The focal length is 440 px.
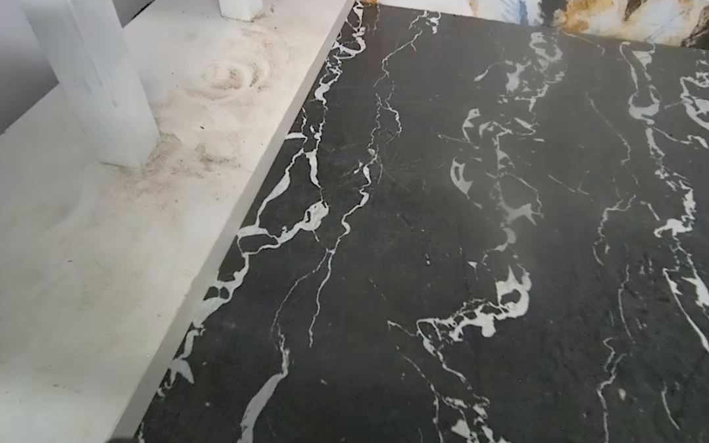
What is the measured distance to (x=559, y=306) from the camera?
20.4 cm

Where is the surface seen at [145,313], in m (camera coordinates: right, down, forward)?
(-0.085, 0.035, 0.181)

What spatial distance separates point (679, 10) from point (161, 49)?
1.371 ft

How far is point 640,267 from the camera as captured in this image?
0.219 metres

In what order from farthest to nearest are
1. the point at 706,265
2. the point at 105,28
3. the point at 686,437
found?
the point at 706,265
the point at 105,28
the point at 686,437

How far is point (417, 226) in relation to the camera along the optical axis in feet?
0.759

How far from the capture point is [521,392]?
17.9 cm

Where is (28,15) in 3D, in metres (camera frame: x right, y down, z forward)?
(-0.133, -0.079, 0.178)

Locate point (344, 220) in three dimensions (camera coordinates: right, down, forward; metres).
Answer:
(-0.006, -0.001, 0.233)

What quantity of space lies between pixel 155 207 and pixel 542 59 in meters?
0.296

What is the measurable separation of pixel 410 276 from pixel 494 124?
131 millimetres

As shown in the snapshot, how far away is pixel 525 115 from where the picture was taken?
0.969 feet

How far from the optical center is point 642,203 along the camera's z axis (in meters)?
0.247

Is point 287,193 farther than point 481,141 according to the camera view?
No

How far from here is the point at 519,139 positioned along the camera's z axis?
11.01 inches

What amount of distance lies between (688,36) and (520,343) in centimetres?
35.3

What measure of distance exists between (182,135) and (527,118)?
0.716 feet

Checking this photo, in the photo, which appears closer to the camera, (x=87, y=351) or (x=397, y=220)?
(x=87, y=351)

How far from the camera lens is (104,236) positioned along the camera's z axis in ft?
0.667

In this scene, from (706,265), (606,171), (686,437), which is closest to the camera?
(686,437)

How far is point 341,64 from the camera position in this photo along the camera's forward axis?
32.9cm

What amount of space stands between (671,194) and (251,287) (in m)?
0.238

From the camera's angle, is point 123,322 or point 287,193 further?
point 287,193
